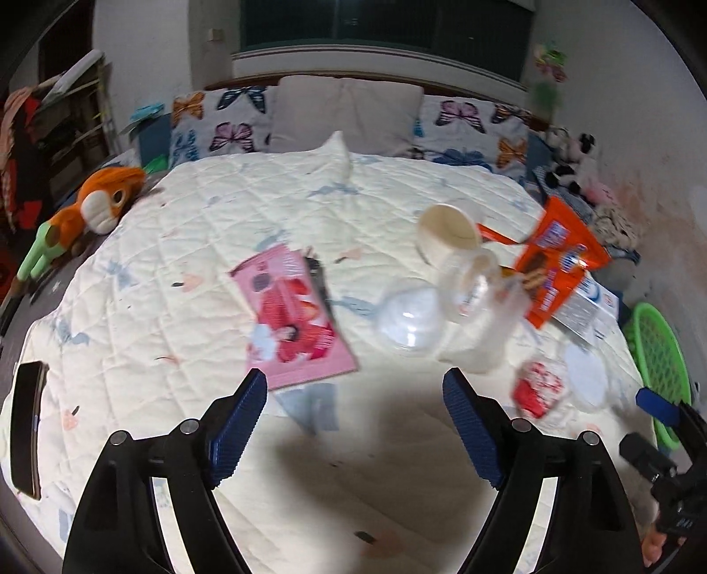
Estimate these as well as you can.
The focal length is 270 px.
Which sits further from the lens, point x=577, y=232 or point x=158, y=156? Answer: Point x=158, y=156.
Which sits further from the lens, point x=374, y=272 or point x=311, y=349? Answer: Point x=374, y=272.
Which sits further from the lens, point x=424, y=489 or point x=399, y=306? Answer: Point x=399, y=306.
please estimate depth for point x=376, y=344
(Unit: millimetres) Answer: 214 mm.
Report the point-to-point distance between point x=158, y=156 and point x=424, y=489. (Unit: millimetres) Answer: 1626 mm.
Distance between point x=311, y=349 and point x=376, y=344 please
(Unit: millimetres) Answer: 56 mm.
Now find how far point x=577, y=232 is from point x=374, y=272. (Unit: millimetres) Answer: 195 mm.
